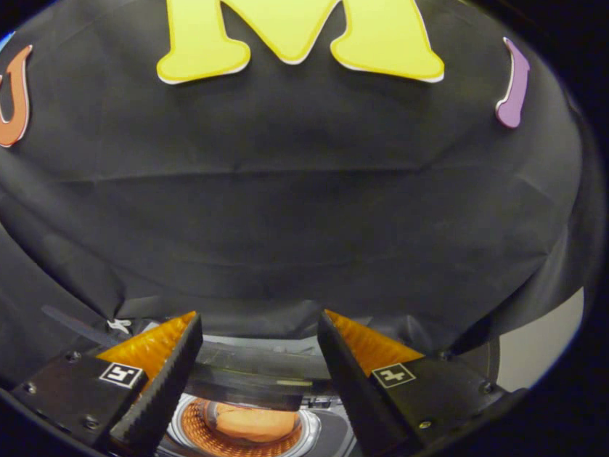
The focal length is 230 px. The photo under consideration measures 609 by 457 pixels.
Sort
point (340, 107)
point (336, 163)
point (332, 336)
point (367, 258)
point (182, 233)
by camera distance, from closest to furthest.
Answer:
point (332, 336), point (340, 107), point (336, 163), point (182, 233), point (367, 258)

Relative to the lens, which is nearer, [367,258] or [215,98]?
[215,98]

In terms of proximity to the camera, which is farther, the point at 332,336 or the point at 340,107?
the point at 340,107

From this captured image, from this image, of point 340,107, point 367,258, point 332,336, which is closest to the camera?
point 332,336

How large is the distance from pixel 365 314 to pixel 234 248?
0.66m

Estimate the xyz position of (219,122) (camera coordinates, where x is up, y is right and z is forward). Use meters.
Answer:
(0.172, -0.113, 0.281)

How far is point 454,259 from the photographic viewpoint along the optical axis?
596 millimetres

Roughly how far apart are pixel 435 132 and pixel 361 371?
37.7 cm

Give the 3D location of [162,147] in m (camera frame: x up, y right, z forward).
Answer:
(0.151, -0.221, 0.300)

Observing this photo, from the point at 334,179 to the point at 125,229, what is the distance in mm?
505

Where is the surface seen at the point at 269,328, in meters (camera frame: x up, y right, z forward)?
(-0.467, -0.126, 0.862)

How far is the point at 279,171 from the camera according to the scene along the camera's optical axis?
1.183 feet

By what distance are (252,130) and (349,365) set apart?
324 mm

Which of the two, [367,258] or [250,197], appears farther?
[367,258]

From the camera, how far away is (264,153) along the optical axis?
0.33 metres

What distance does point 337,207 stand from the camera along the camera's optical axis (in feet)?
1.41

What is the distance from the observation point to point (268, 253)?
21.21 inches

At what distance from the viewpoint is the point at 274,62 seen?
0.706 ft

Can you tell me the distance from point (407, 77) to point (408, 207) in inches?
11.16

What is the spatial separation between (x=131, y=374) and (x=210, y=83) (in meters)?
0.34

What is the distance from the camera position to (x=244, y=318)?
0.86 m

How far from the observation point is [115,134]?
26.2cm

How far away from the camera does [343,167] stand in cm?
35.9
